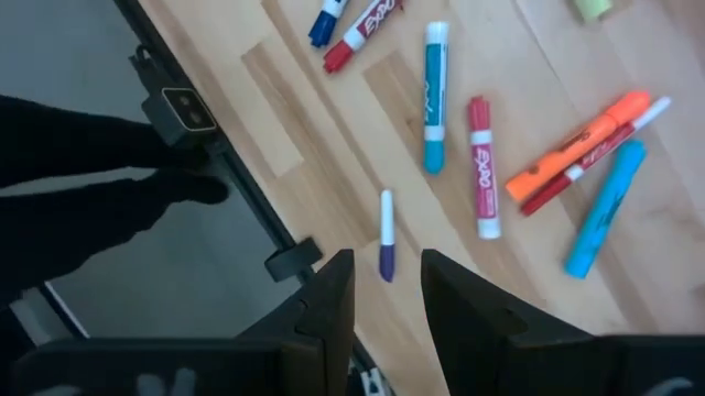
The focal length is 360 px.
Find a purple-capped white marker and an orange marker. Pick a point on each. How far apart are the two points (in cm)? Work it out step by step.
Purple-capped white marker: pixel (386, 202), depth ≈ 32.9 cm
Orange marker: pixel (630, 108), depth ≈ 27.2 cm
Gap across the image ≈ 19.7 cm
Depth gap = 32.9 - 27.2 = 5.7 cm
Distance = √(gap across the image² + depth gap²) = √(19.7² + 5.7²) = 20.5 cm
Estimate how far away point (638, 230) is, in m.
0.302
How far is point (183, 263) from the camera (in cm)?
140.6
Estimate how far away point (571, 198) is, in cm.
30.6
